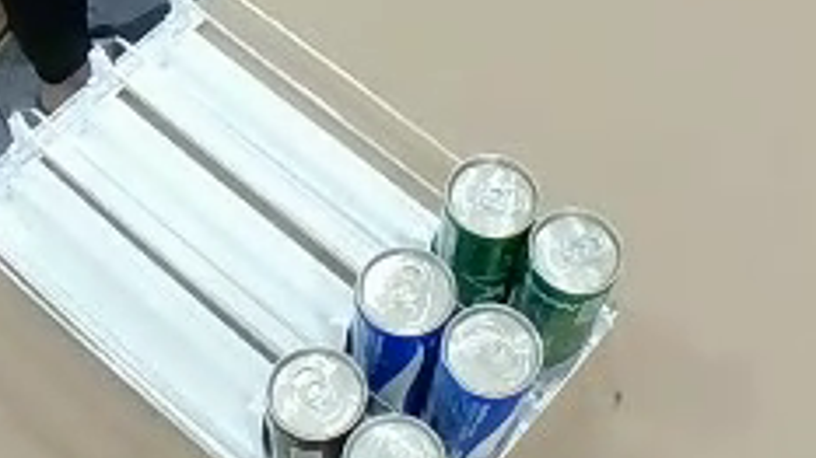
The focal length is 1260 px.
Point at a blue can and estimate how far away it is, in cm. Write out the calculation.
Location: (404, 302)
Endpoints: (356, 313), (439, 339)
Apparent size = √((439 − 356)² + (339 − 313)²) = 87 px
Physical size ≈ 4.5 cm
Depth = focal length × physical size ÷ apparent size = 1260 × 4.5 ÷ 87 = 65.2 cm
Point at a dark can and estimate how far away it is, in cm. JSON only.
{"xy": [316, 389], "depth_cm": 63.2}
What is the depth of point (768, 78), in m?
0.919
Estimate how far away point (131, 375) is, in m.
0.742
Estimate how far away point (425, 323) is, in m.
0.636
